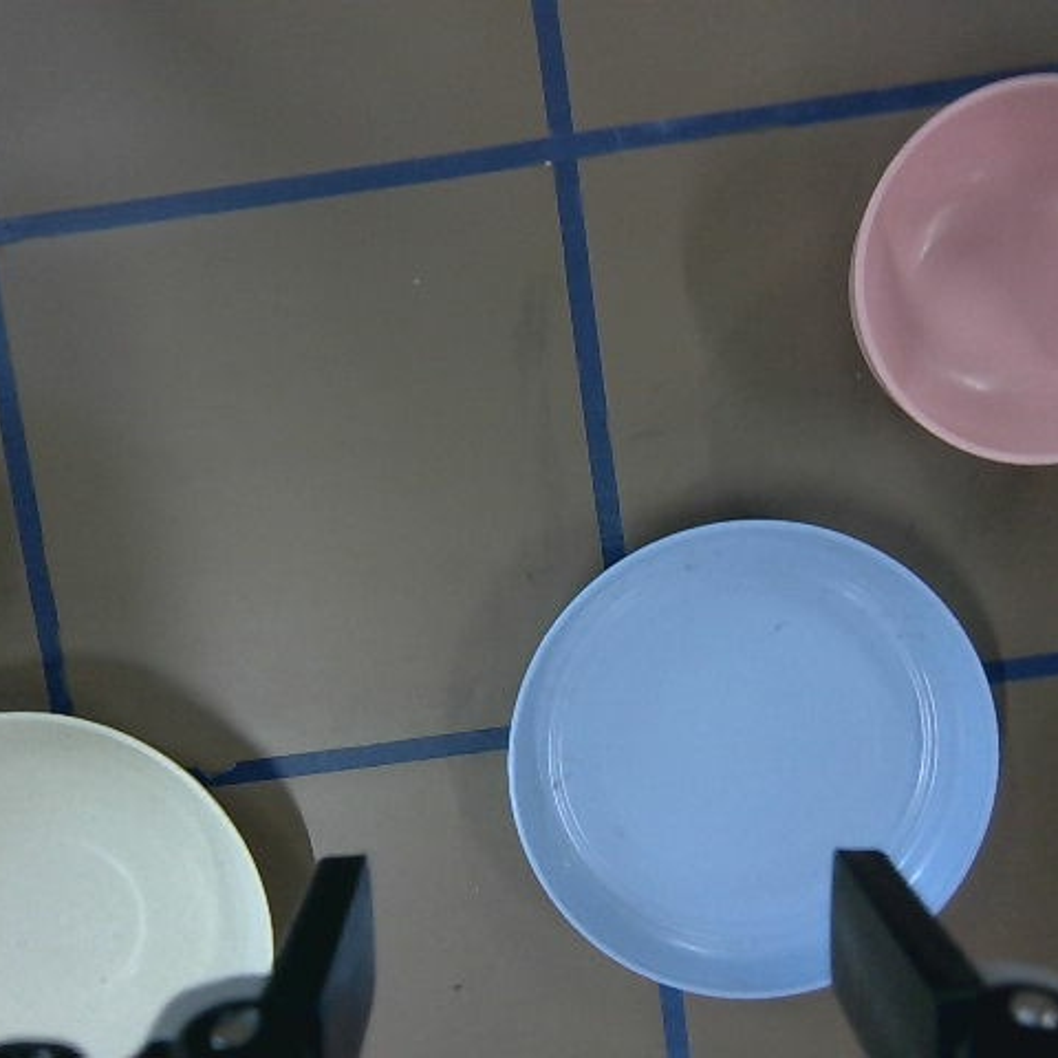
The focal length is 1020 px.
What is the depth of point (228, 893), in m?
0.457
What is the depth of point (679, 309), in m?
0.452
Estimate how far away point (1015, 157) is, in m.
0.414
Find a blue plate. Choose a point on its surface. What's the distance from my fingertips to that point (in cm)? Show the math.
Where the fingertips would meet: at (600, 905), depth ≈ 16.0 cm
Blue plate: at (757, 757), depth ≈ 46.0 cm
Ahead = object depth - fingertip depth = 46.0 - 16.0 = 30.0 cm
Right of the fingertips ≈ 9.1 cm
Down from the fingertips ≈ 4.6 cm
Straight-line distance = √(ahead² + right² + down²) = √(30.0² + 9.1² + 4.6²) = 31.7 cm
